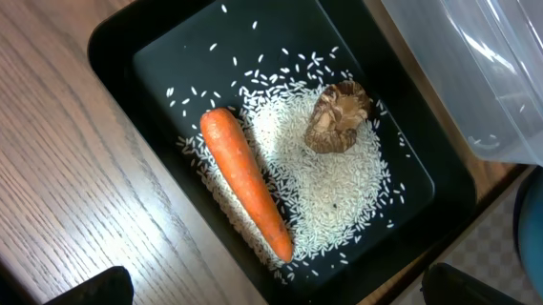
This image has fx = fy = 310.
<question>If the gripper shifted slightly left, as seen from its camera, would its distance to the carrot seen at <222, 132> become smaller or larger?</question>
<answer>Smaller.</answer>
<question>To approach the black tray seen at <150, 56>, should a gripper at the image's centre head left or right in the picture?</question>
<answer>Left.</answer>
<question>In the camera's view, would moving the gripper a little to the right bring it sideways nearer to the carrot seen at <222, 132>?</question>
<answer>No.</answer>
